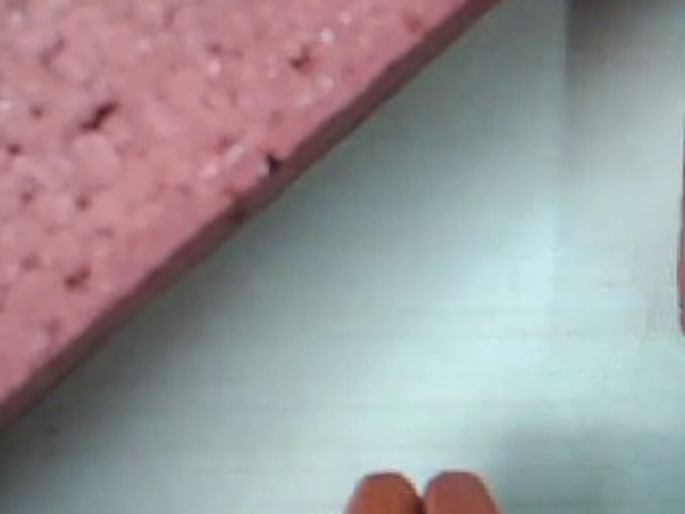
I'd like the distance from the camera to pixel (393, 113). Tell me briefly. From the lens, pixel (393, 113) is about 14.7 centimetres away.
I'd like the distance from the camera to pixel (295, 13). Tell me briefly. From the lens, pixel (295, 13) is about 9.8 centimetres away.
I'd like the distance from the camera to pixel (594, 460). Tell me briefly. From the lens, pixel (594, 460) is about 14.8 centimetres away.
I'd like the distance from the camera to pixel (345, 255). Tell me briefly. From the lens, pixel (345, 255) is about 14.6 centimetres away.
